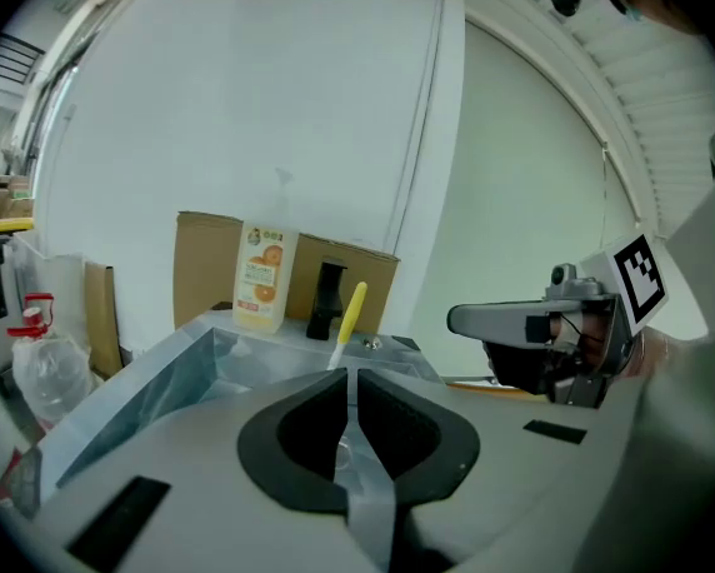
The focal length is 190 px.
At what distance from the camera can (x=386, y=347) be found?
427 millimetres

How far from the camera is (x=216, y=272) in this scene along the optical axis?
421 mm

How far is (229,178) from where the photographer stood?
0.39 metres

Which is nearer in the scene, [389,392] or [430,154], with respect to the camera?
[389,392]

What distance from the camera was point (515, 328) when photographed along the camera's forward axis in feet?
0.38

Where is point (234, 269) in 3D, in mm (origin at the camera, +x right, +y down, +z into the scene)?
(-313, -42, 428)

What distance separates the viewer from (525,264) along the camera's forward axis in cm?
76.6

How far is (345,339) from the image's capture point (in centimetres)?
22.9

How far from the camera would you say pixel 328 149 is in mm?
415

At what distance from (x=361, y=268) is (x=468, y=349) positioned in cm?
73.0

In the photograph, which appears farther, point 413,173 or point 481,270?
point 481,270

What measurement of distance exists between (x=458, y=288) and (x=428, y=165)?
50.6 cm

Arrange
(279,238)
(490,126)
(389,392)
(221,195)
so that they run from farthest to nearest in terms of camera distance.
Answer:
(490,126)
(221,195)
(279,238)
(389,392)

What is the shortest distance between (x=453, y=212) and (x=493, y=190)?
0.24 meters

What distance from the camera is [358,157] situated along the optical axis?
42.9cm

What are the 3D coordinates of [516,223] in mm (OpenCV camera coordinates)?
(745, -290, 710)

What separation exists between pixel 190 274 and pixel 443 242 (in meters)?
0.85

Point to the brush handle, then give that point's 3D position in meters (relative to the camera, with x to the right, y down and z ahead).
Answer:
(351,309), at (-0.007, 0.028, 0.225)
